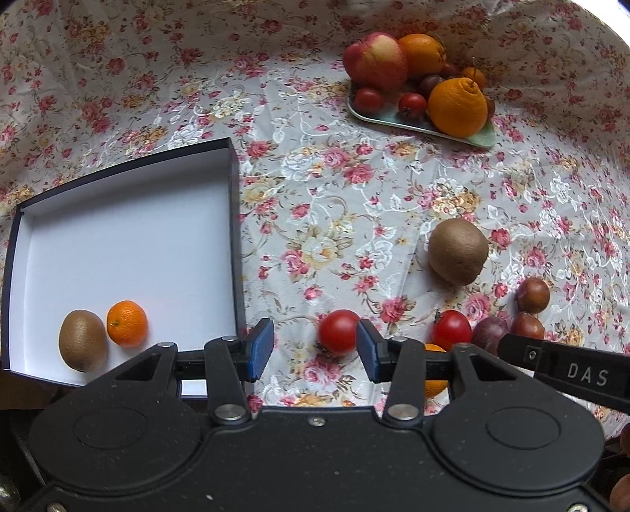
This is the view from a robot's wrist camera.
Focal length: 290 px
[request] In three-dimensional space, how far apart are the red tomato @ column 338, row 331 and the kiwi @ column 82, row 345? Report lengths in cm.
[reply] 21.9 cm
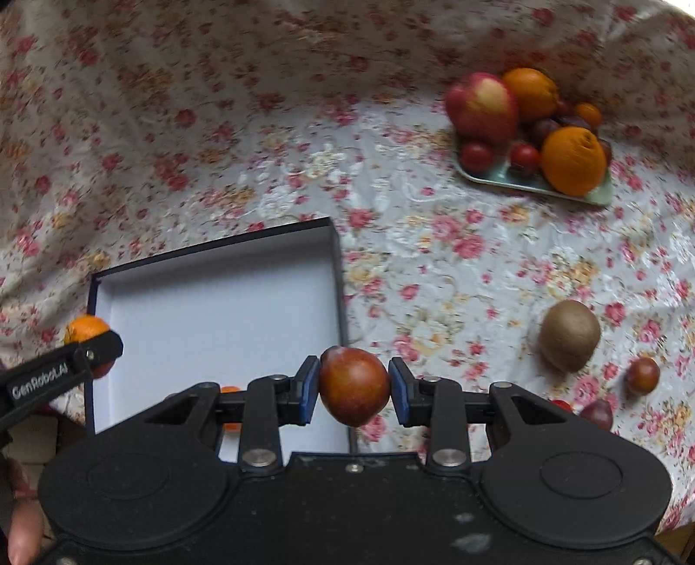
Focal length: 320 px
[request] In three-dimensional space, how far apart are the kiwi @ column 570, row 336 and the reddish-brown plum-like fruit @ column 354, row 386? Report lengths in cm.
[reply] 18.1 cm
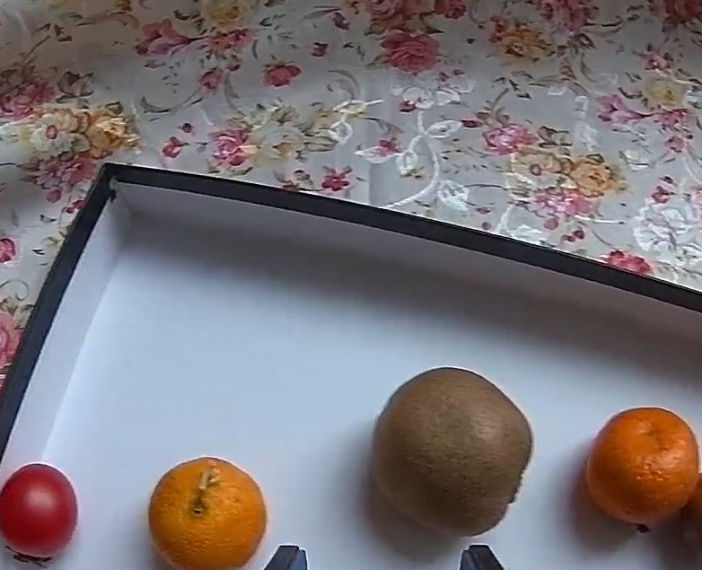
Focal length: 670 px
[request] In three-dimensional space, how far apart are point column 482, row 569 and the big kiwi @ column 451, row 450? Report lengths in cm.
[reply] 8.7 cm
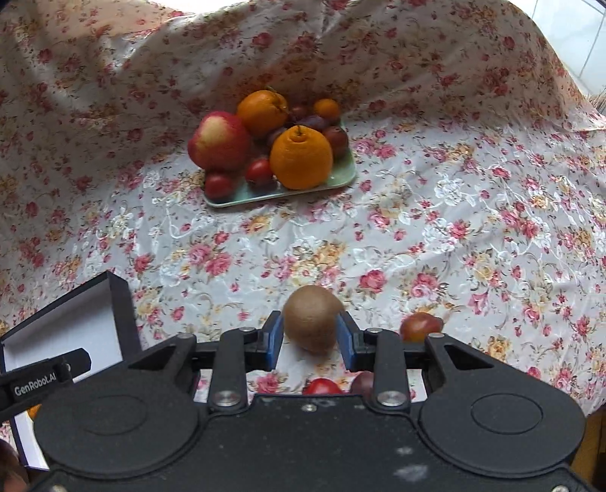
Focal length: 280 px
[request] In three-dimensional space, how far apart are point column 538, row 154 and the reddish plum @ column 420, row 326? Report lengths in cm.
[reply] 35.8 cm
